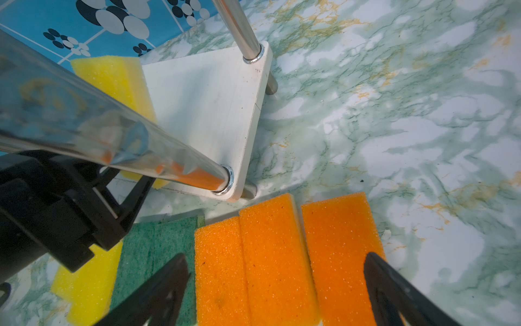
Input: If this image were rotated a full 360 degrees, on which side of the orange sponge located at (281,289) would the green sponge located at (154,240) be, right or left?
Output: left
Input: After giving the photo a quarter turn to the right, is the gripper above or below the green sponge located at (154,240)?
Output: below
